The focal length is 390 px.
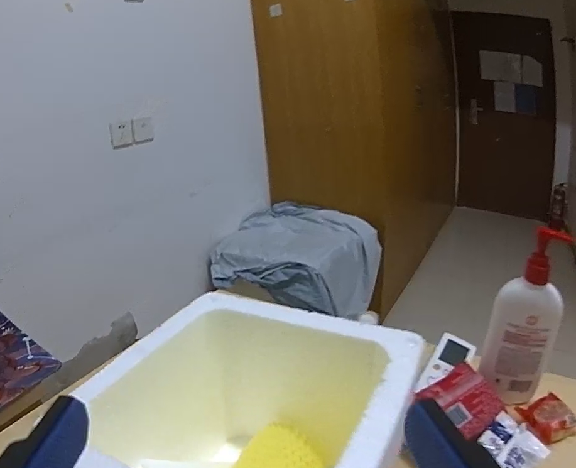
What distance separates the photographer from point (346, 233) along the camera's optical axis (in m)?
1.56

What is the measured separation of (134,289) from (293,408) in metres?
1.12

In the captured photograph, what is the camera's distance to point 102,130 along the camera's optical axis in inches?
42.66

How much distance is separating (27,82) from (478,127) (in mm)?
3763

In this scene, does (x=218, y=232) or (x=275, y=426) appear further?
(x=218, y=232)

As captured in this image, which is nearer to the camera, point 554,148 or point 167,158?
point 167,158

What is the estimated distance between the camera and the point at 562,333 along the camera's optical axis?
64.27 inches

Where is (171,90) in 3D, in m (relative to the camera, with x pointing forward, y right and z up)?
(1.303, -0.410, 0.537)

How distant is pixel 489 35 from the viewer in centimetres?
306.9

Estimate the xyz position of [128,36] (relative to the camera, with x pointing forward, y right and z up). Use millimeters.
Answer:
(1103, -509, 689)

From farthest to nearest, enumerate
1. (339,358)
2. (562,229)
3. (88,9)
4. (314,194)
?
(562,229), (314,194), (88,9), (339,358)

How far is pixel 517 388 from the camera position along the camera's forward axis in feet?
1.12

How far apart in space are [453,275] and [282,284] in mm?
1453

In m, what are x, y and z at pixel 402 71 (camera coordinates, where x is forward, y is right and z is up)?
(1.732, 0.576, 0.809)

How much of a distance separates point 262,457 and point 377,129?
147.6 centimetres

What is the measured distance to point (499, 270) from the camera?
237.5cm

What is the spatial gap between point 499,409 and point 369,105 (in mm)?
1398

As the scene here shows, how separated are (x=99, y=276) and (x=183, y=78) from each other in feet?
2.57

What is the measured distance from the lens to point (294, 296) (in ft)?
4.49

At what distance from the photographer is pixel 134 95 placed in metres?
1.17

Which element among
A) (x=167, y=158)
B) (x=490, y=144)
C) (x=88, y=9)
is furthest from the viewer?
(x=490, y=144)

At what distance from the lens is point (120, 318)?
121.7 cm

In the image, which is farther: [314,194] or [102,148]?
[314,194]
